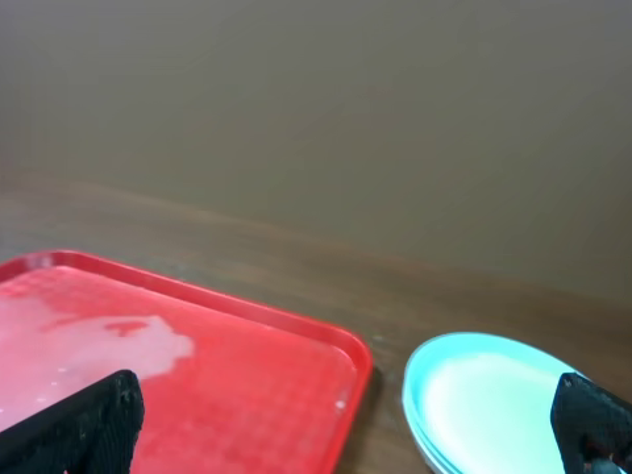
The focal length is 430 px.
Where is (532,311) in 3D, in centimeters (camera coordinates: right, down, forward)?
(27.2, 9.3, 51.5)

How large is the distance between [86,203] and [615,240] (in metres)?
0.768

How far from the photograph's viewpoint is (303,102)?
589mm

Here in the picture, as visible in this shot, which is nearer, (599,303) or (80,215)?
(599,303)

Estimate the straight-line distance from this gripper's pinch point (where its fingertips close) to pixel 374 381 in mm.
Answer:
305

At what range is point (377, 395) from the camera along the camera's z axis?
364 mm

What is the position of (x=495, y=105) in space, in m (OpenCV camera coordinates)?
(0.220, -0.160, 0.505)

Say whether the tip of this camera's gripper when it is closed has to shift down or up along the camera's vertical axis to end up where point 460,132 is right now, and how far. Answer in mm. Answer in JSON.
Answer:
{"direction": "up", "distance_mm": 168}

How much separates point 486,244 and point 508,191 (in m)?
0.080

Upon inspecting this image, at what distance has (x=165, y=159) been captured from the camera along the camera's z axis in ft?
2.322

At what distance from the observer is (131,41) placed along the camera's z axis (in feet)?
2.125

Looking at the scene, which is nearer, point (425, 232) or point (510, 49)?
point (510, 49)

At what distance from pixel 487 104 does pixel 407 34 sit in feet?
0.428

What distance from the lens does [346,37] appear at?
539 mm

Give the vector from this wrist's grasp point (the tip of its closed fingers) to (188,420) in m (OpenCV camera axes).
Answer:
(-0.101, 0.102, 0.230)

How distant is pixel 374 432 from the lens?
32.8 cm

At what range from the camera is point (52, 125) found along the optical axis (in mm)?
766

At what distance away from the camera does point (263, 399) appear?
0.350 metres

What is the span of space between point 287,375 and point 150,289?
0.647 feet

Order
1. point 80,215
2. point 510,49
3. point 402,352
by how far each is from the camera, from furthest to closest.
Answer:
point 80,215
point 510,49
point 402,352

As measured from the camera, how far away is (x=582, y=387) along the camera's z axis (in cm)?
8.1

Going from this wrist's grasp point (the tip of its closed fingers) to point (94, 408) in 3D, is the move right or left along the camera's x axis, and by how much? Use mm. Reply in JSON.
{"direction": "left", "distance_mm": 47}

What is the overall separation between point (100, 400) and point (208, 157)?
2.058 feet

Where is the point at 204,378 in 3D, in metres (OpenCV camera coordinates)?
(-0.092, 0.119, 0.365)

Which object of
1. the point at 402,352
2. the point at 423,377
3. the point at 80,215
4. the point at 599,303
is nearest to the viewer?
the point at 423,377

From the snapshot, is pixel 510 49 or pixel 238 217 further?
pixel 238 217
